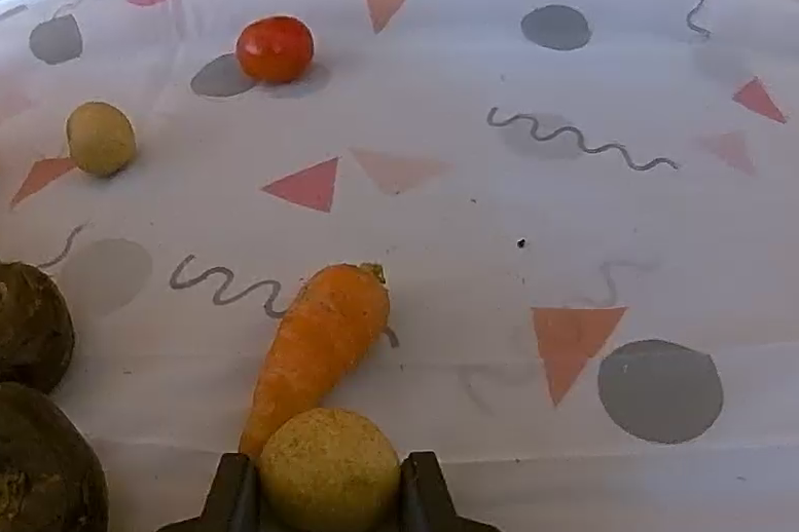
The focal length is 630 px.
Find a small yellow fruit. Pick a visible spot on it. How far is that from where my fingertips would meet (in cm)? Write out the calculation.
Where the fingertips would meet: at (332, 473), depth ≈ 12.9 cm
Small yellow fruit: at (326, 464), depth ≈ 10.9 cm
Forward = object depth − fingertip depth = 10.9 − 12.9 = -2.0 cm
Right of the fingertips ≈ -0.1 cm
Down from the fingertips ≈ -0.7 cm
Total distance = √(forward² + right² + down²) = √((-2.0)² + (-0.1)² + (-0.7)²) = 2.1 cm
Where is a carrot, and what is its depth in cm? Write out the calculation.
Position in the image: (337, 315)
Edge pixels: (276, 333), (339, 379)
Size in the image = √((339 − 276)² + (379 − 333)²) = 78 px
Physical size ≈ 1.7 cm
Depth = focal length × physical size / size in the image = 630 × 1.7 / 78 = 13.7 cm
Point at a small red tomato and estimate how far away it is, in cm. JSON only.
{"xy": [275, 47], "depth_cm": 22.9}
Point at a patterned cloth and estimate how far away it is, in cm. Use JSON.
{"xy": [777, 306], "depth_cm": 13.8}
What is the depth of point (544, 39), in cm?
23.5
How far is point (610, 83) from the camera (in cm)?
21.4
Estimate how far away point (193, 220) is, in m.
0.19
